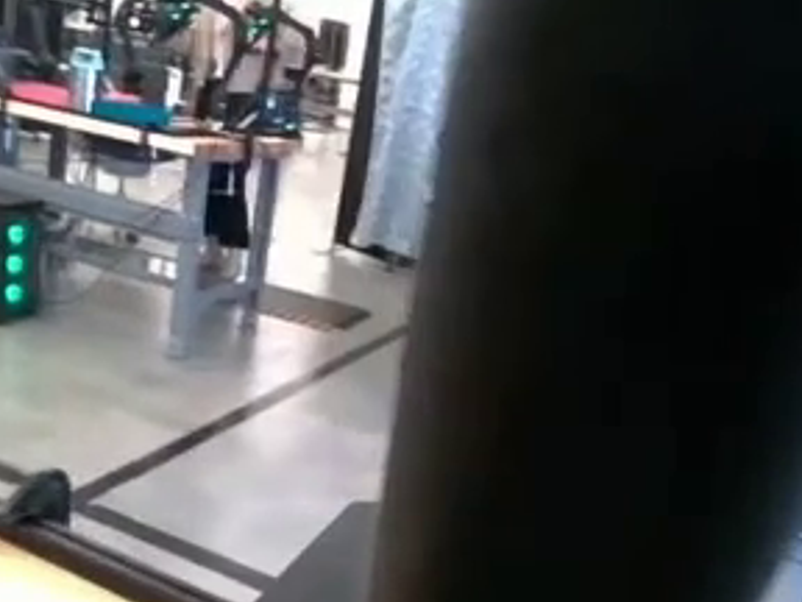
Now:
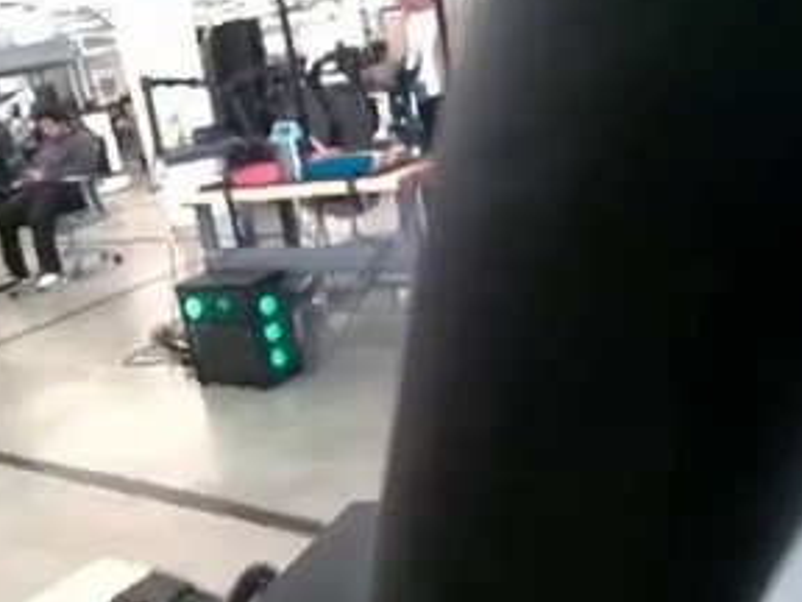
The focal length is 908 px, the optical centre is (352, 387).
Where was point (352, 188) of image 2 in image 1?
[144, 139]
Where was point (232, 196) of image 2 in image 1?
[8, 106]
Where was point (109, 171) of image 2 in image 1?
out of view
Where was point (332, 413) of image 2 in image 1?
[60, 366]
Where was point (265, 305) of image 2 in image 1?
[14, 233]
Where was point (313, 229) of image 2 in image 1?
[81, 170]
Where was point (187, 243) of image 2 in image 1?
out of view
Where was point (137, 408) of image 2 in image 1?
out of view
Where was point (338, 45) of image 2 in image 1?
out of view
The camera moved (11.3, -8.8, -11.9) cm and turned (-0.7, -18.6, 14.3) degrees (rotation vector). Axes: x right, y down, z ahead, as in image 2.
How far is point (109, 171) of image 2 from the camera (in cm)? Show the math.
Same point in image 1: out of view, so can't triangulate
Depth by eye: about 526.1 cm
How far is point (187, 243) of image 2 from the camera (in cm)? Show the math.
Same point in image 1: out of view, so can't triangulate
Depth by eye: about 435.0 cm
